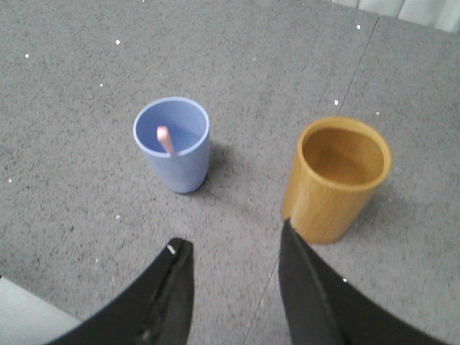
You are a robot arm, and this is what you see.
Q1. Give the horizontal offset in the image from the fingertips to the cup at (342, 159).
A1. 11.5 cm to the right, more or less.

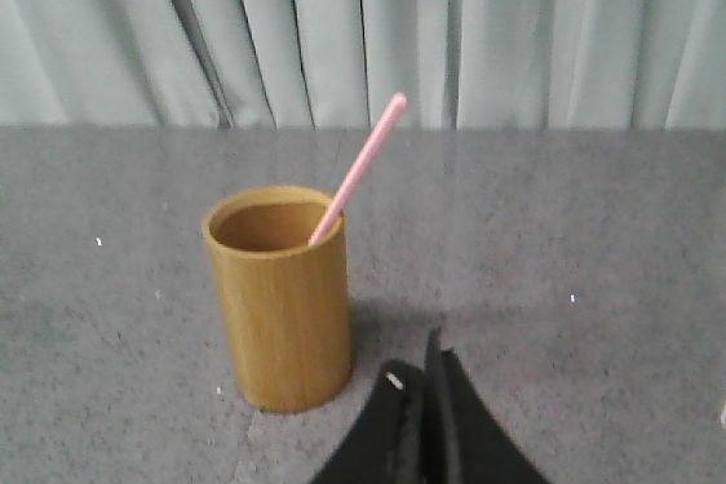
Q2. Give the horizontal offset in the image from the fingertips to the cup.
A2. 7.6 cm to the left, more or less.

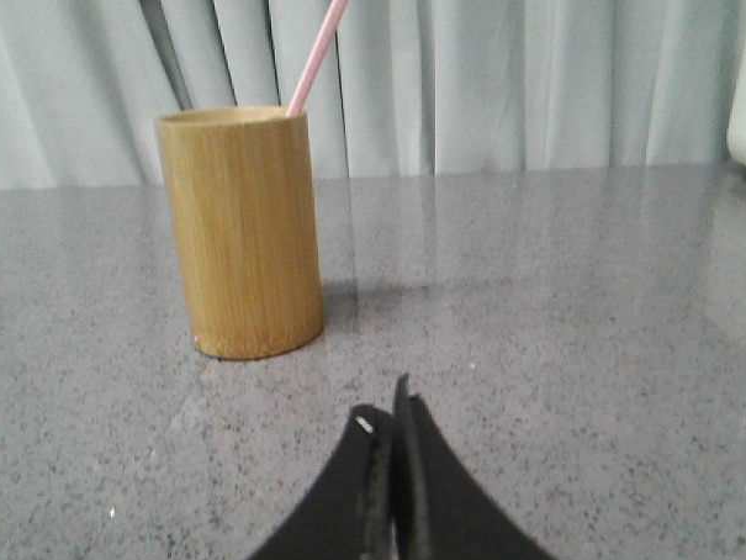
Q3. Give the horizontal offset in the image from the fingertips to the cup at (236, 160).
A3. 7.6 cm to the left, more or less.

